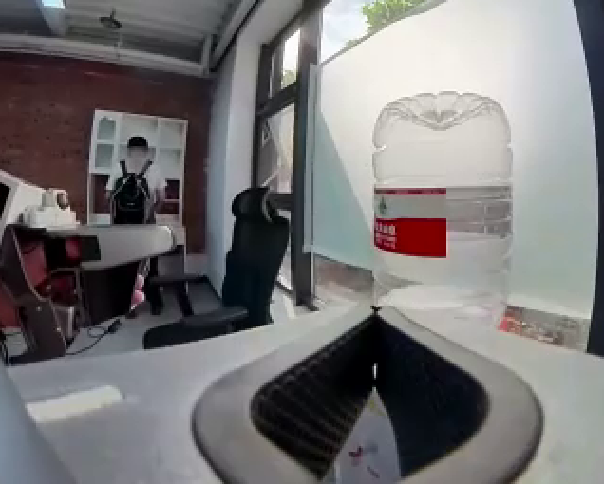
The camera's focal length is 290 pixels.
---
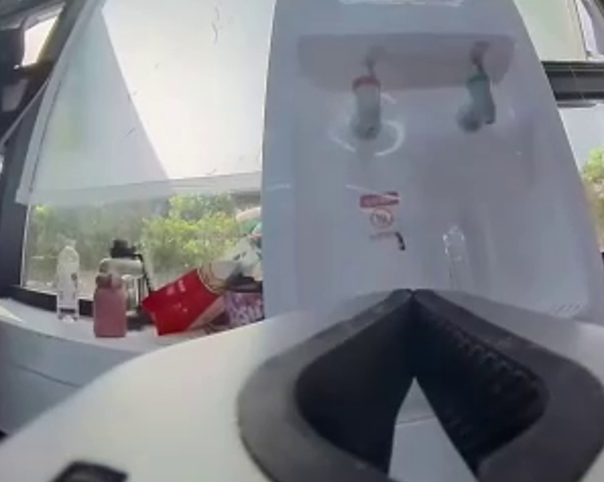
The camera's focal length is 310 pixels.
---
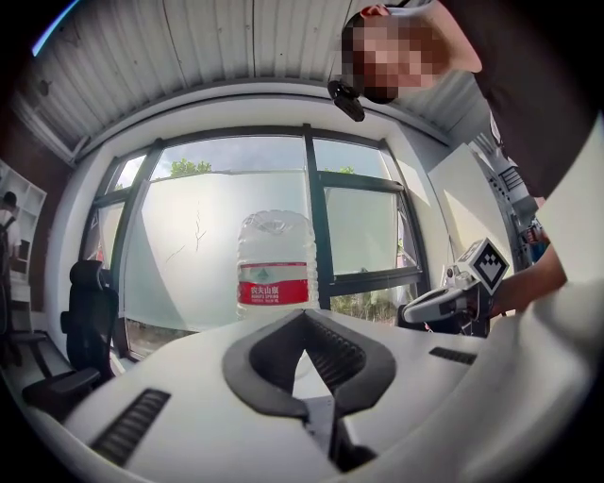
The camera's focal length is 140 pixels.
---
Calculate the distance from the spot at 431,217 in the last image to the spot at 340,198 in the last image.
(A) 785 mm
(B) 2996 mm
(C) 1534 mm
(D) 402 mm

(A) 785 mm

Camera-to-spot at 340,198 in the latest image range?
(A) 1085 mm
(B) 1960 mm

(A) 1085 mm

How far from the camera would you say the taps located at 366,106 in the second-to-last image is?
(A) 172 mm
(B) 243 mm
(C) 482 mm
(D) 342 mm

(B) 243 mm

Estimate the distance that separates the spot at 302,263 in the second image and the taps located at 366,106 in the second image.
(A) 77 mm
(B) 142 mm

(B) 142 mm

